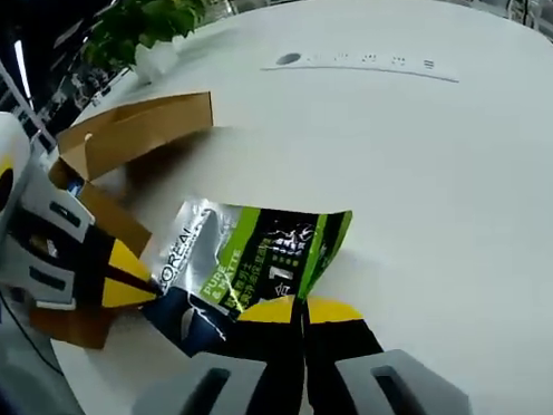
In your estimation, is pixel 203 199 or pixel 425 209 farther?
pixel 203 199

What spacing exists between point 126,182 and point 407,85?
1.277 ft

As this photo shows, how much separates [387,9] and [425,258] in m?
0.605

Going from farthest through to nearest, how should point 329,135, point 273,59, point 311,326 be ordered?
point 273,59
point 329,135
point 311,326

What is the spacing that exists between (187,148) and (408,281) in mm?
268

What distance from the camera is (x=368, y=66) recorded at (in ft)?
0.816

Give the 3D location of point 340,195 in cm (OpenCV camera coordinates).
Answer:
(4.7, -0.9, 17.0)

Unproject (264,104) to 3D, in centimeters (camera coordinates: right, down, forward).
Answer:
(-1.6, -12.5, 26.6)

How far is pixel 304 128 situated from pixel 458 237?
16.7 cm

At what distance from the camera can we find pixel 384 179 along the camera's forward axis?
164 mm

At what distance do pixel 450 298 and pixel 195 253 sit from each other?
18.6cm

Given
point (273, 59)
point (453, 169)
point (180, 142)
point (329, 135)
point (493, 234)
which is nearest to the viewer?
point (493, 234)

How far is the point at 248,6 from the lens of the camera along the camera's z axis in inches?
144.53

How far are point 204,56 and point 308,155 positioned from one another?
501 millimetres

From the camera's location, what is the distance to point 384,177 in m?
0.165

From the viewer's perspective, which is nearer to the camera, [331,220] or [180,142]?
[331,220]

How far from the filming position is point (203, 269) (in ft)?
0.555

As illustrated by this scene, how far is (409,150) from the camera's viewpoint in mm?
169

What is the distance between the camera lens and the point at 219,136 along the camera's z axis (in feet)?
0.856

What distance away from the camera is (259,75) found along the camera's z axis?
0.317m

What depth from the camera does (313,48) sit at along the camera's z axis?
0.321 meters

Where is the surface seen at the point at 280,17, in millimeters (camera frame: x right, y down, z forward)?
(-4, -547, 517)

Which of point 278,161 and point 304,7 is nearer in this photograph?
point 278,161
